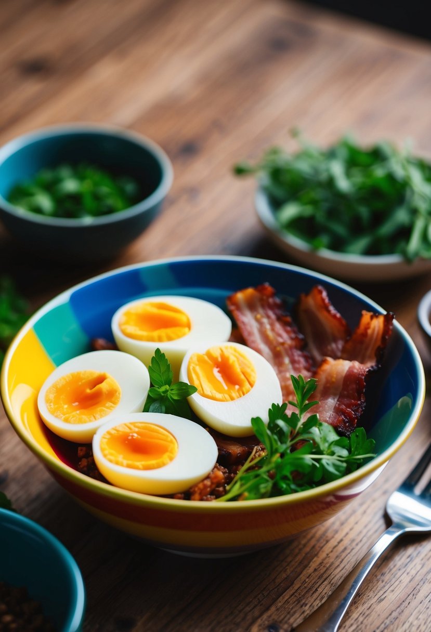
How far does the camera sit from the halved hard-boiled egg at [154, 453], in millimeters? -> About 462 millimeters
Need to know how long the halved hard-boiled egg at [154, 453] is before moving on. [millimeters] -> About 55 millimeters
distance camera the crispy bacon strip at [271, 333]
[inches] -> About 21.2 inches
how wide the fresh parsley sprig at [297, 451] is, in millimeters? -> About 40 millimeters
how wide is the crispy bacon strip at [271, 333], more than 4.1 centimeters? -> No
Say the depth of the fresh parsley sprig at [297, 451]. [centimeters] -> About 44.6 centimeters
